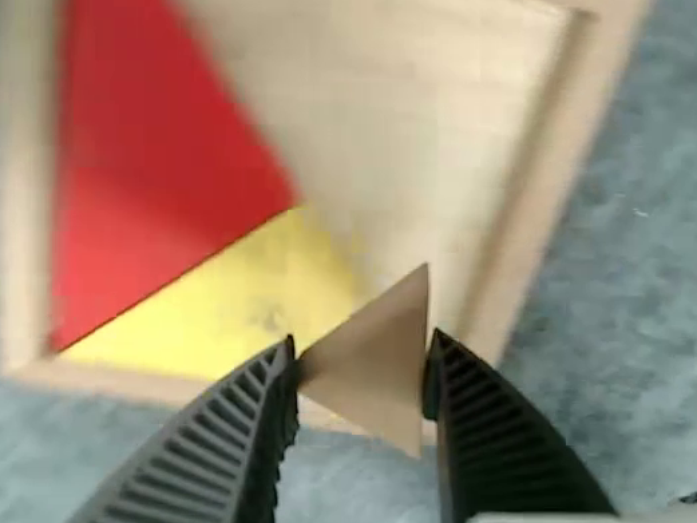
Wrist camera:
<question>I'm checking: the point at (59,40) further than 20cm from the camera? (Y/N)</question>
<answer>N.</answer>
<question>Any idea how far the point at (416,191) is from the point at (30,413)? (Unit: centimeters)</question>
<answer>12.0</answer>
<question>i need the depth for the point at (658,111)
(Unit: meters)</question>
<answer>0.128</answer>
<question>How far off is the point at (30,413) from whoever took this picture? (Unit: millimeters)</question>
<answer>166</answer>
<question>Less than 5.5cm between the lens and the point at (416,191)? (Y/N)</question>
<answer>N.</answer>
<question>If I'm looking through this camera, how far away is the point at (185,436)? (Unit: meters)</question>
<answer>0.097</answer>
